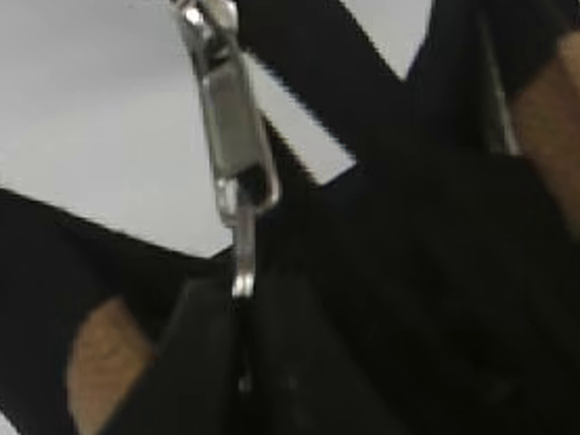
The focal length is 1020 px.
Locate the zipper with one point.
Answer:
[231,120]

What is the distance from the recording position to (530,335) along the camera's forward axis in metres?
0.143

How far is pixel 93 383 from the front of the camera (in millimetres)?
147

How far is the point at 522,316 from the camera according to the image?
0.144 m

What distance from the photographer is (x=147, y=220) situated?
1.120 feet

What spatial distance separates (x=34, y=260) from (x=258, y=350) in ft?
0.189

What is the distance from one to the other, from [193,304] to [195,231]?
0.228 m

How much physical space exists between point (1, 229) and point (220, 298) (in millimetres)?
54

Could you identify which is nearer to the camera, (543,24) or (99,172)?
(543,24)

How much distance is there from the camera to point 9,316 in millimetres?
159

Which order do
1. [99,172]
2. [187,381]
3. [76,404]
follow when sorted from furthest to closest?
[99,172]
[76,404]
[187,381]

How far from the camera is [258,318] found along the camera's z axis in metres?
0.110

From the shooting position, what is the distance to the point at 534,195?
156 millimetres

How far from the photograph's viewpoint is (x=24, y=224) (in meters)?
0.152

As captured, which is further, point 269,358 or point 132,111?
point 132,111

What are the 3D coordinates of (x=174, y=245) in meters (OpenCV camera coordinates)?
(-0.038, 0.009, 0.337)

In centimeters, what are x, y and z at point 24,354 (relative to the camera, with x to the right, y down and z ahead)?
(-4.2, 2.1, 16.1)
